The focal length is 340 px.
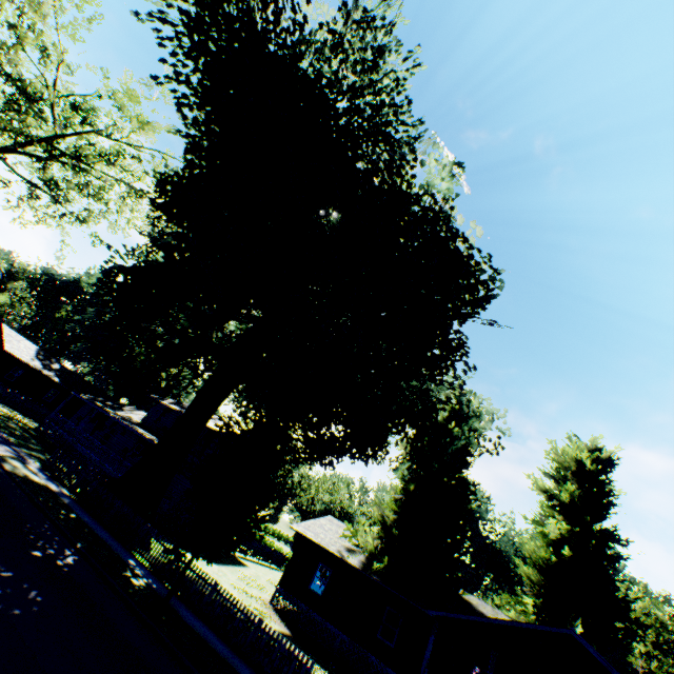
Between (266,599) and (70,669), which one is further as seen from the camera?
(266,599)

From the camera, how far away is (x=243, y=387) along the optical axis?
28.9 m

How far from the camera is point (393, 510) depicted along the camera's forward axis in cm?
2572

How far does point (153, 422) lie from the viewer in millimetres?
36250

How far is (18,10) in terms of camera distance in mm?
19438

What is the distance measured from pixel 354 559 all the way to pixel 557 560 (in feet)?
58.6

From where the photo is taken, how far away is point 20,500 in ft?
46.5

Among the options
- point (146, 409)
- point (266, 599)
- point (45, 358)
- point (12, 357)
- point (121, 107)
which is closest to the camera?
point (121, 107)

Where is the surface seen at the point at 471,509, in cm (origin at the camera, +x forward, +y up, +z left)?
(2428, -1241, -967)

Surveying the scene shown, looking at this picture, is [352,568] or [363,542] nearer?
[352,568]

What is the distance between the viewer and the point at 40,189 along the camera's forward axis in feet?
76.8

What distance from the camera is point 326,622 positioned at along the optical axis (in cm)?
2075

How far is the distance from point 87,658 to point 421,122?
21391mm

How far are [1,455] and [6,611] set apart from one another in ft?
48.4

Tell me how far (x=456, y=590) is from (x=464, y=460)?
861cm

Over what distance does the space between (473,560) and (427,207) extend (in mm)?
80881

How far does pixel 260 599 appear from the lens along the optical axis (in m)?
21.7

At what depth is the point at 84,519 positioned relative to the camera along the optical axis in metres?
16.2

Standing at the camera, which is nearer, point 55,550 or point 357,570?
point 55,550

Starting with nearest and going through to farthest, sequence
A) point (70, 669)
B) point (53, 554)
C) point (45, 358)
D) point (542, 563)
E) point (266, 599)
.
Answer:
point (70, 669) → point (53, 554) → point (266, 599) → point (542, 563) → point (45, 358)

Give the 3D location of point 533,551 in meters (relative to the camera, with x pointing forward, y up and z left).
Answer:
(29.36, -18.67, -17.11)

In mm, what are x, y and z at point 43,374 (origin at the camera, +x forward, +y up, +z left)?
(42500, -4715, 36988)

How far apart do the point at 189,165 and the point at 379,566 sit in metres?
27.1
